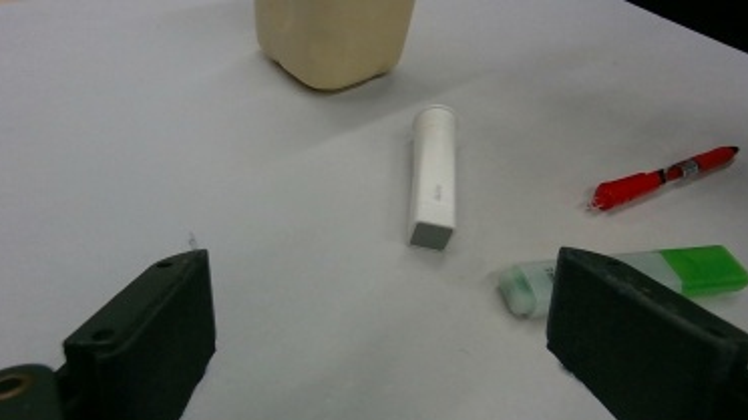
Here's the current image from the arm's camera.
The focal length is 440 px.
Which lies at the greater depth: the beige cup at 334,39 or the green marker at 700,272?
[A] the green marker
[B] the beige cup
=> [B]
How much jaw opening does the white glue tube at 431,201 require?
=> 0.020 meters
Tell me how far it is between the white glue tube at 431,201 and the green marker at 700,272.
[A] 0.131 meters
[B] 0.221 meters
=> [A]
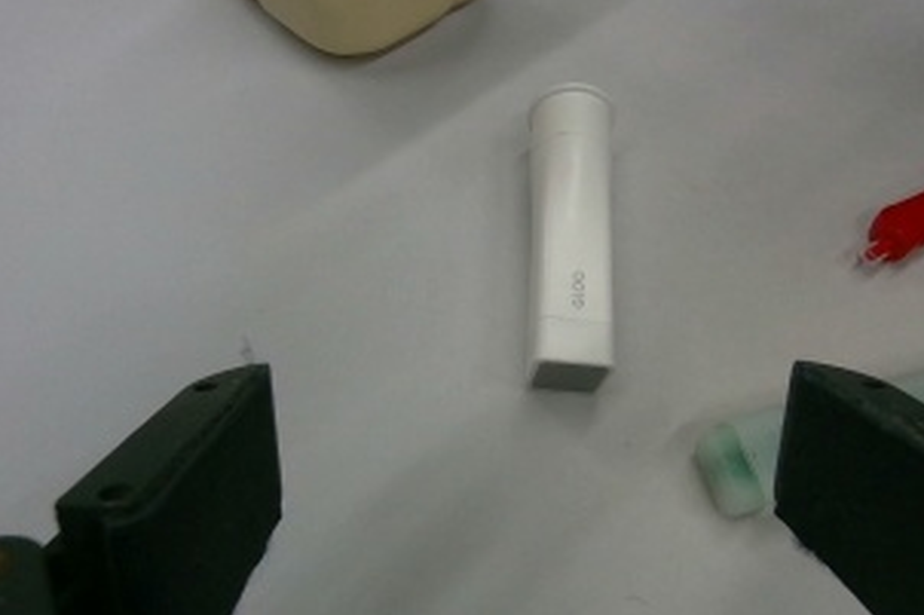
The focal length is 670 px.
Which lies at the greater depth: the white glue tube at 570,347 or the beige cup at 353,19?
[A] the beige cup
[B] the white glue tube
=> [A]
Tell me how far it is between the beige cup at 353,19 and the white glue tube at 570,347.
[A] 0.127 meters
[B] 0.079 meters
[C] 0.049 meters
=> [A]
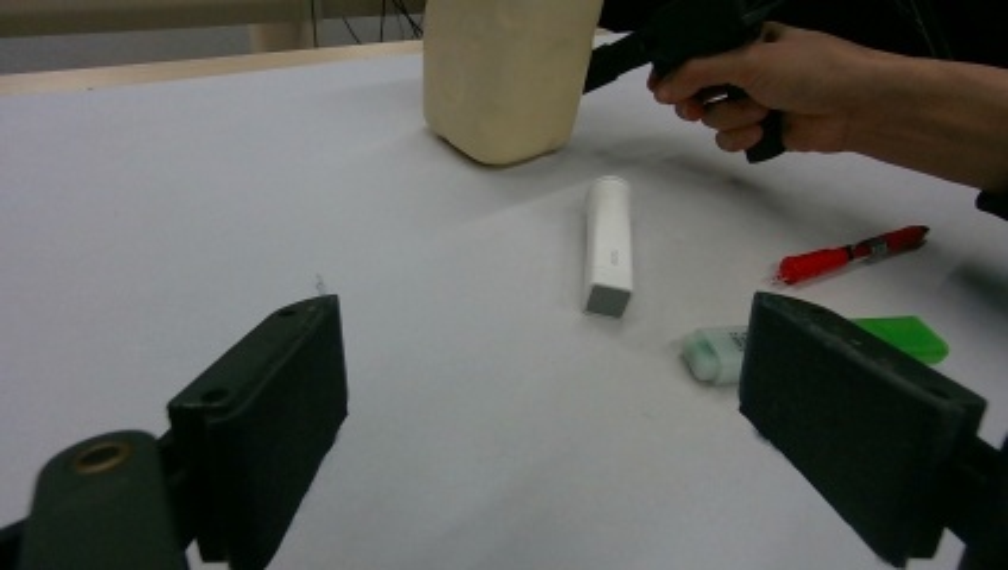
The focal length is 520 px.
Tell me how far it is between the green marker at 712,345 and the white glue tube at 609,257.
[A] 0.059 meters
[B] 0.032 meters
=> [A]
